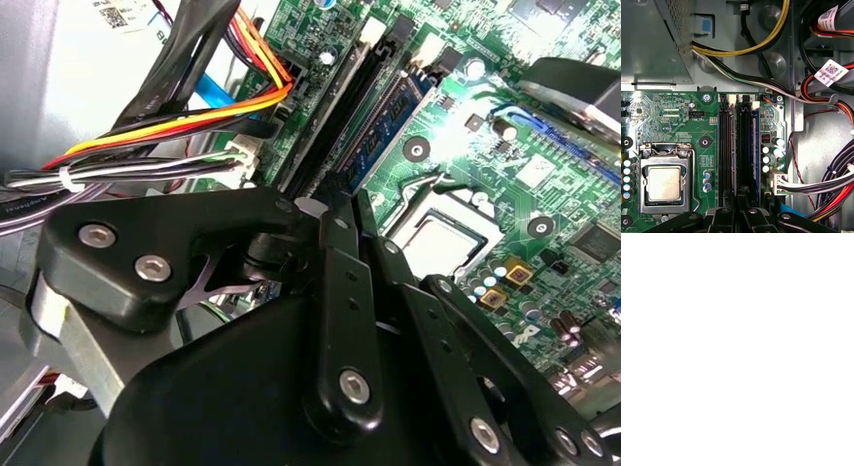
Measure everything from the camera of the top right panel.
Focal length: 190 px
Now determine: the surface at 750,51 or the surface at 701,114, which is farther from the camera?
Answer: The surface at 701,114
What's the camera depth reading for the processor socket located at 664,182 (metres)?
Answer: 0.174 m
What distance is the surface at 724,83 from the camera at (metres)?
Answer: 0.200 m
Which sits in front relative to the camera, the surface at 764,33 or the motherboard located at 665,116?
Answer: The motherboard located at 665,116
